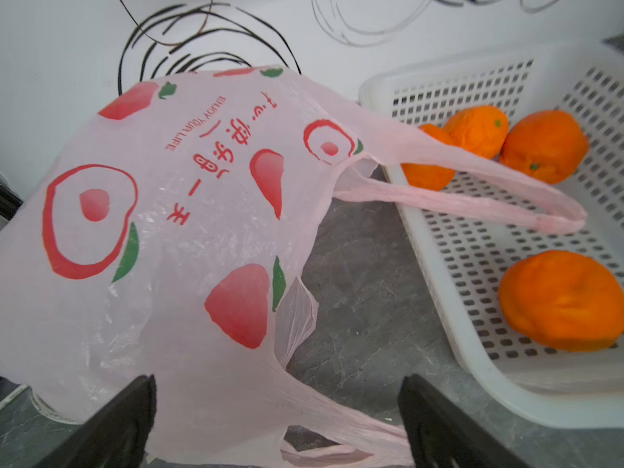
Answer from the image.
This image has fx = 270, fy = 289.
If the gripper shifted slightly left, as seen from its camera, would its distance to the orange at (559, 294) become larger or smaller?
larger

Want the orange at (559, 294) farther from the image centre? Push it from which side, right or left?
left

A hand reaching in from which edge of the photo is less likely to knock the pink plastic bag at (140, 271), right or left?
right

Would the centre of the photo get closer to the white perforated plastic basket at (446, 239) if the white perforated plastic basket at (446, 239) were nudged slightly leftward?
yes

